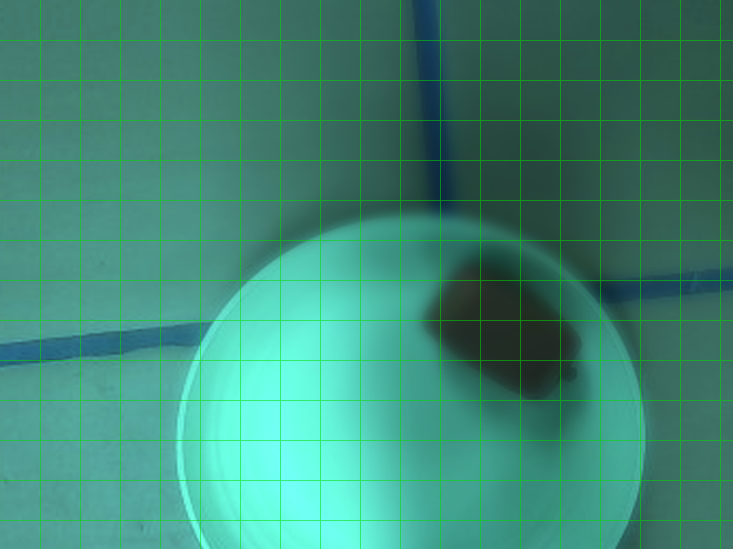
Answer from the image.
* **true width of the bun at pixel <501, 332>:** 4 cm
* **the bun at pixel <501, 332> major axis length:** 7 cm
